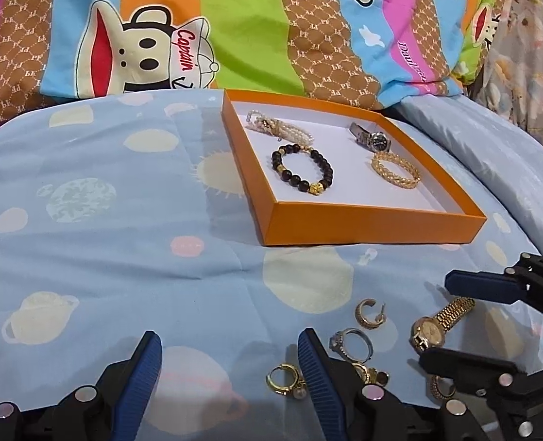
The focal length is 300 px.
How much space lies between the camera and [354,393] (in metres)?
0.075

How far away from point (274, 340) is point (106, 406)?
86 millimetres

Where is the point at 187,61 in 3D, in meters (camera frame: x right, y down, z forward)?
(-0.114, -0.239, 0.387)

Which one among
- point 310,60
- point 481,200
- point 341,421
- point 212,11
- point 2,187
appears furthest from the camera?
point 310,60

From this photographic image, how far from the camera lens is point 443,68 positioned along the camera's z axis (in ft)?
2.056

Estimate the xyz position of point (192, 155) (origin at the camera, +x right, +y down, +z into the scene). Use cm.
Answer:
(-6.3, -5.5, 23.7)

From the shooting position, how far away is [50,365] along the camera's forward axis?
0.093 m

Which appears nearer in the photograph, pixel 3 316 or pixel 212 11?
pixel 3 316

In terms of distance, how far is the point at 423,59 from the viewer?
0.603 m

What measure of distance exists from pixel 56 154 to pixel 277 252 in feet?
0.673

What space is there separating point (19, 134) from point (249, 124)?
248 millimetres

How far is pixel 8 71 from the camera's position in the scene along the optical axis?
0.282 meters

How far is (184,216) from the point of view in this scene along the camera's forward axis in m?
0.181

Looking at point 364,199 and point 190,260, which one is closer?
point 190,260

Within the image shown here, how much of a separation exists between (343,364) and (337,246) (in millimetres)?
102

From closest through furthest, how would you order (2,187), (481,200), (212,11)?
(2,187)
(481,200)
(212,11)

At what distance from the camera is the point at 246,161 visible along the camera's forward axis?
208mm

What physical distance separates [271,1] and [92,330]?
539 millimetres

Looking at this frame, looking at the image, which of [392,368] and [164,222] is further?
[164,222]

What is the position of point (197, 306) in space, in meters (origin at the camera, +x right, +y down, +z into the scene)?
(-0.035, 0.041, 0.137)

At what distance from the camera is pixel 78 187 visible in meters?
0.181

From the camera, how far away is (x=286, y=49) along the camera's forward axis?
0.457m

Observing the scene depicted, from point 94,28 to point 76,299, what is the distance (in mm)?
409
